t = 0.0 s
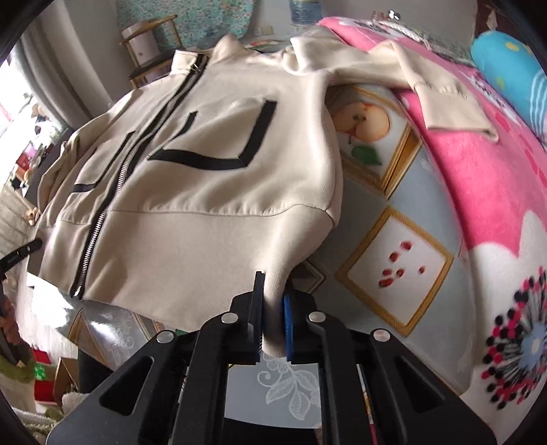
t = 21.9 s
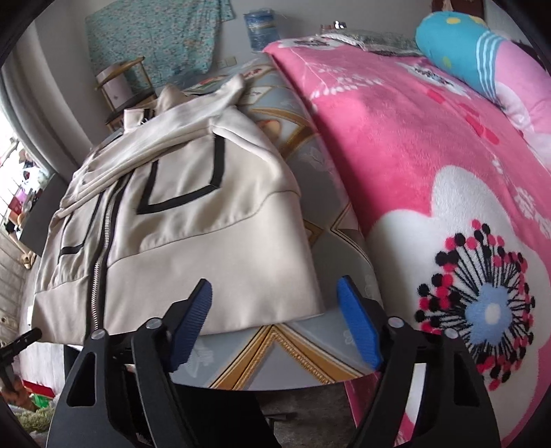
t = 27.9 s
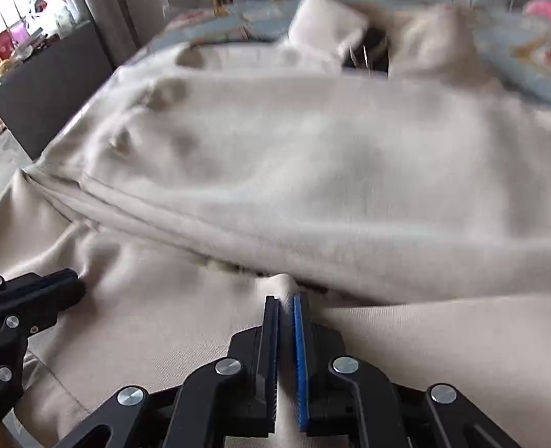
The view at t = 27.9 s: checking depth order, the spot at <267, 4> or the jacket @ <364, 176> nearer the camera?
The jacket @ <364, 176>

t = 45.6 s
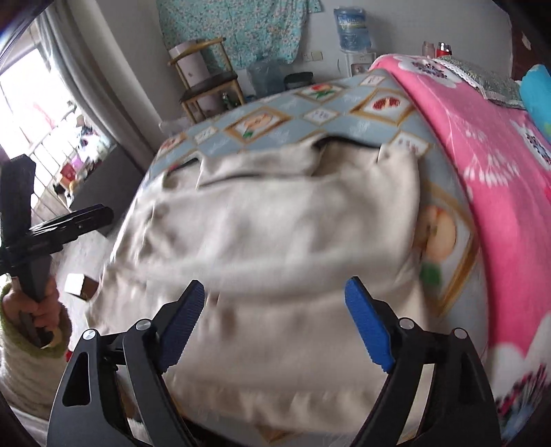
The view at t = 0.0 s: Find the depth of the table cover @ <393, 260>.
123 mm

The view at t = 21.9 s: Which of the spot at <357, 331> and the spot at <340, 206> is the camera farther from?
The spot at <340, 206>

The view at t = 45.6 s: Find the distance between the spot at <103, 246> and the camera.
1157 mm

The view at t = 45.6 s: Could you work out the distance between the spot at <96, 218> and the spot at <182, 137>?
470 mm

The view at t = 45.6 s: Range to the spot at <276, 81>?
1447 mm

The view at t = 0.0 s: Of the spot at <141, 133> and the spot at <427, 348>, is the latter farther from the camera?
No

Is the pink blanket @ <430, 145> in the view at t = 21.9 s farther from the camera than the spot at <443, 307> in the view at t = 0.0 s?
Yes

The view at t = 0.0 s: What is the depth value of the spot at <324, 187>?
125 mm

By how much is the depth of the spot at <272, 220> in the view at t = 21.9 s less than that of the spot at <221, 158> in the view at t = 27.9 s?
52 mm

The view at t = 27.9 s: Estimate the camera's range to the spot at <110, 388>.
118 mm

